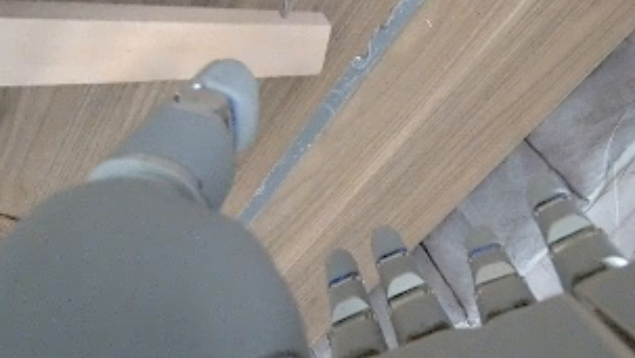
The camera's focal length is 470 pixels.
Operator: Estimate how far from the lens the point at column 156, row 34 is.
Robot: 8.4 in
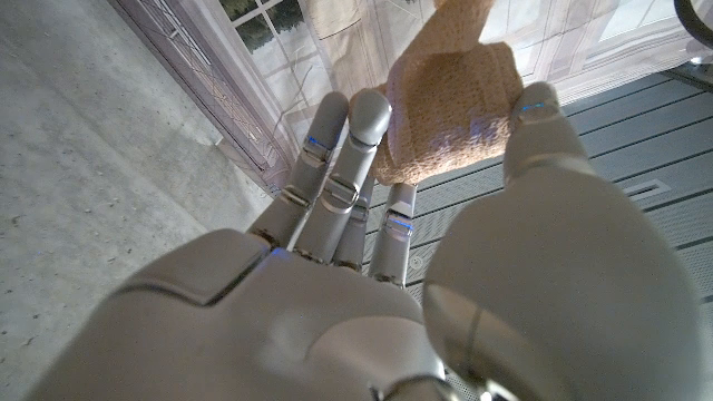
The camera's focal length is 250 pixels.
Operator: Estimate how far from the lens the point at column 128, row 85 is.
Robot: 24.4 in
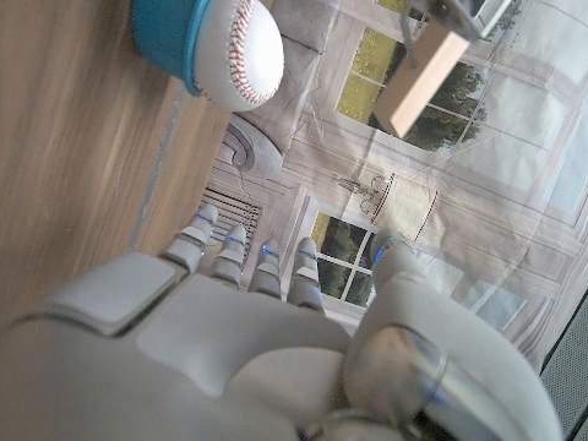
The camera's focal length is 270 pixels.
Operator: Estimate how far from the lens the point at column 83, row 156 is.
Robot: 7.1 in
